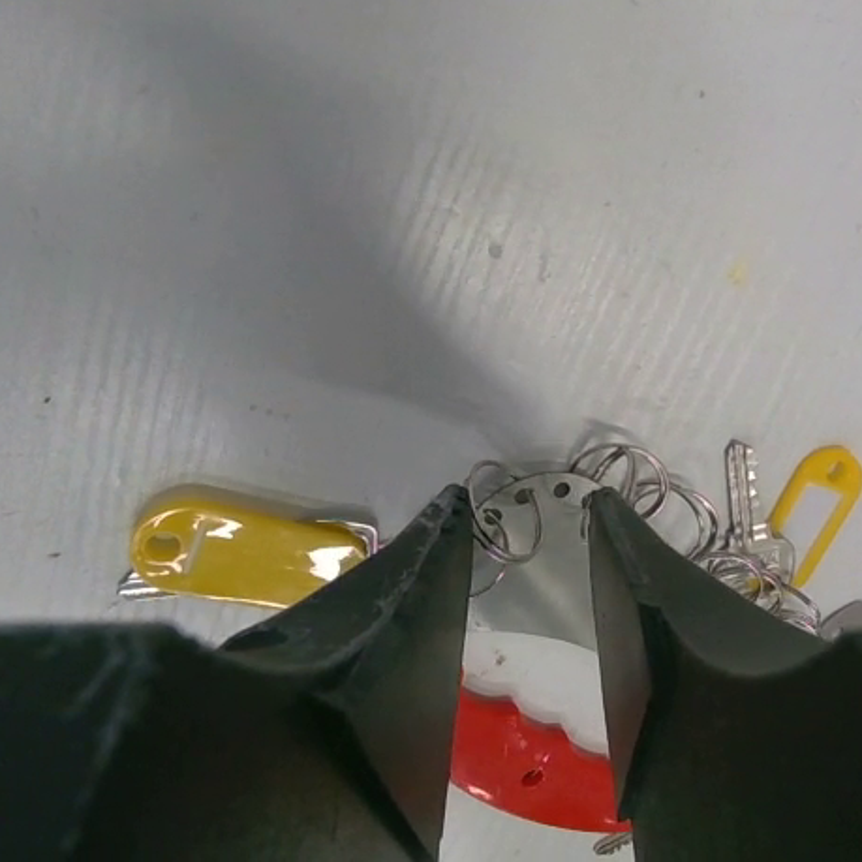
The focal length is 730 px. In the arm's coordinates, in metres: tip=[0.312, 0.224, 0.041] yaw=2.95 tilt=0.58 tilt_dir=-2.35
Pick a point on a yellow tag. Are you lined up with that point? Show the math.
Yellow tag: at (194, 547)
Spot straight below the gripper: (498, 456)
Gap right in the image: about -0.067 m
Gap up in the image: about -0.009 m
Image right, in the arm's axes = (cos(yaw), sin(yaw)) = (cos(2.95), sin(2.95)) = (-0.982, 0.190)
Image up, in the arm's axes = (-sin(yaw), cos(yaw)) = (-0.190, -0.982)
Move = gap right * image right + gap up * image up = -0.067 * (-0.982, 0.190) + (-0.009) * (-0.190, -0.982) = (0.068, -0.004) m
Target = tip + move = (0.312, 0.224) + (0.068, -0.004) = (0.380, 0.220) m
Length of the move = sqrt(0.068^2 + (-0.004)^2) = 0.068 m
Lined up (within 0.02 m)? 0.068 >= 0.02, so no
